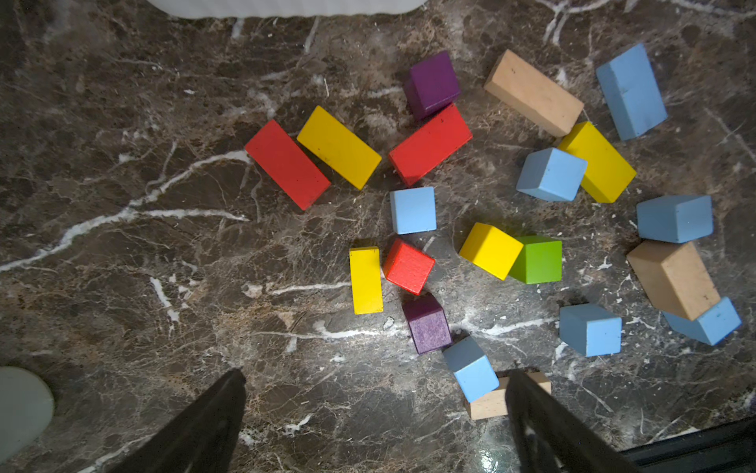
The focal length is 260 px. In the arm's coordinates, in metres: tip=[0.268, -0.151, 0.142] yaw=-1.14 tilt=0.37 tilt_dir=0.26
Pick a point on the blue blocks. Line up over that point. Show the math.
Blue blocks: pixel (413, 209)
Where the gripper would land: (365, 286)
Offset right in the image ≈ 0.034 m
Offset up in the image ≈ 0.058 m
Image right, in the arm's axes = (cos(yaw), sin(yaw)) = (cos(-1.14), sin(-1.14)) = (0.418, -0.909)
Image up, in the arm's axes = (-sin(yaw), cos(yaw)) = (0.909, 0.418)
Move = offset right × image right + offset up × image up = 0.034 × (0.418, -0.909) + 0.058 × (0.909, 0.418) = (0.067, -0.007) m
Goal = tip + move = (0.268, -0.151) + (0.067, -0.007) = (0.335, -0.158) m
Distance to move = √(0.067² + (-0.007)²) = 0.067 m
Lined up before moving (within 0.02 m)? 0.067 ≥ 0.02, so no
